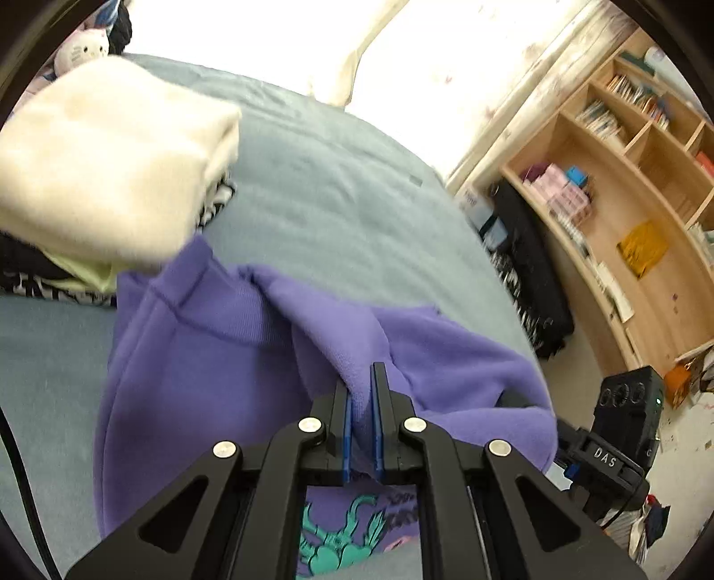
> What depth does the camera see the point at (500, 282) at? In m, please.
0.696 m
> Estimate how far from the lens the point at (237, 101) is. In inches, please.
18.9 in
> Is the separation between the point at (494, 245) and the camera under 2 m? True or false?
true
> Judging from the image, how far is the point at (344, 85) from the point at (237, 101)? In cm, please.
48.8 cm
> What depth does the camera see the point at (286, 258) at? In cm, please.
30.6 cm
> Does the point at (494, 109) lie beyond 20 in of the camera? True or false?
true
